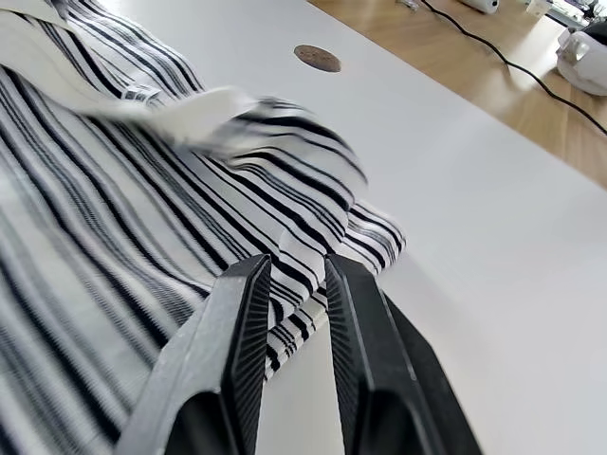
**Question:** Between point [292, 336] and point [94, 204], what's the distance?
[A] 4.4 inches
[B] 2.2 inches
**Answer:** A

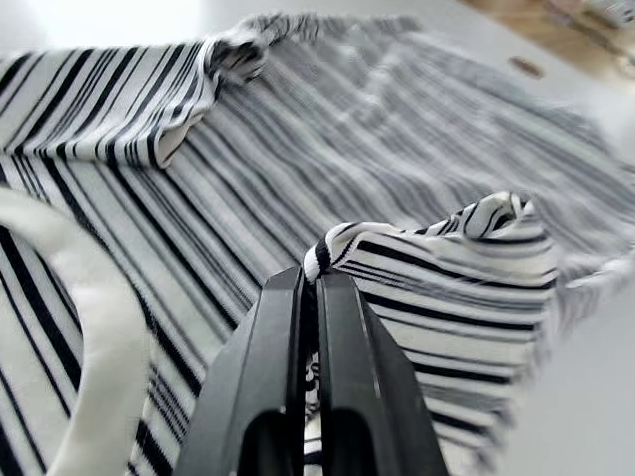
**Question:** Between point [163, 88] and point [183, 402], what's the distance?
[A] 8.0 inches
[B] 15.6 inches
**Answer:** A

